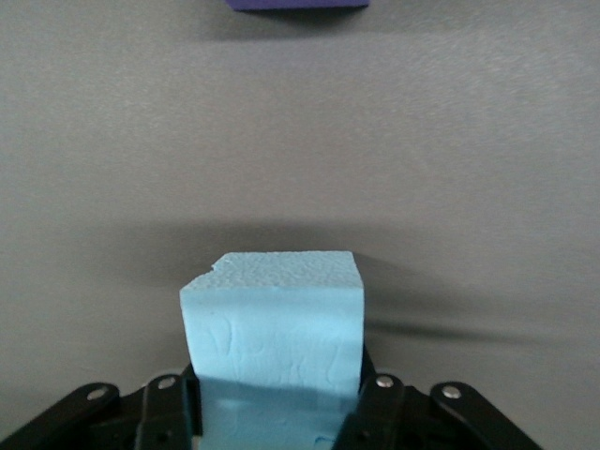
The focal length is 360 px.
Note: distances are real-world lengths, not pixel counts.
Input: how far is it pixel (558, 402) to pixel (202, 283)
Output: A string stretched from pixel (558, 402) to pixel (202, 283) would measure 167 millimetres.
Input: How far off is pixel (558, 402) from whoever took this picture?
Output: Pixel (558, 402) sits 163 millimetres from the camera.
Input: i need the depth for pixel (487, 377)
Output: Pixel (487, 377) lies at roughly 167 millimetres from the camera.
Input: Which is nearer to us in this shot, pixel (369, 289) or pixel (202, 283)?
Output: Between pixel (369, 289) and pixel (202, 283), the one closer to the camera is pixel (202, 283).
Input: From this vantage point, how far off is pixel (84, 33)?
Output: The estimated depth of pixel (84, 33) from the camera is 177 millimetres.
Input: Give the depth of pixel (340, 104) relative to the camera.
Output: The camera depth at pixel (340, 104) is 161 millimetres.
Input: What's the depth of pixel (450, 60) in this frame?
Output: The camera depth at pixel (450, 60) is 151 millimetres.
